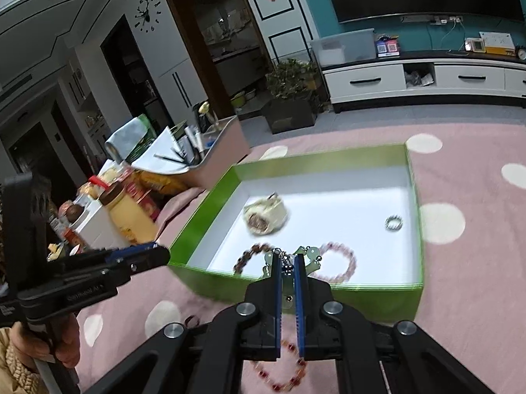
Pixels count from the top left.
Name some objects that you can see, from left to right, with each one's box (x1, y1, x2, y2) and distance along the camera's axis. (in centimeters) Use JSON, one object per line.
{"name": "yellow plastic bottle", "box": [99, 182, 157, 244], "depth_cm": 39.7}
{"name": "green white box", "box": [169, 144, 424, 322], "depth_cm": 32.9}
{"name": "dark brown beaded bracelet", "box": [233, 243, 273, 274], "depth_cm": 31.5}
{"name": "red beaded bracelet", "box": [252, 339, 307, 392], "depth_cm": 18.4}
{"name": "potted green plant", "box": [262, 58, 318, 134], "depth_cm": 169.8}
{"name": "pink beaded bracelet", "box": [310, 242, 357, 284], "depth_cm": 27.8}
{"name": "silver ring", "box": [385, 215, 403, 232], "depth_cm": 27.7}

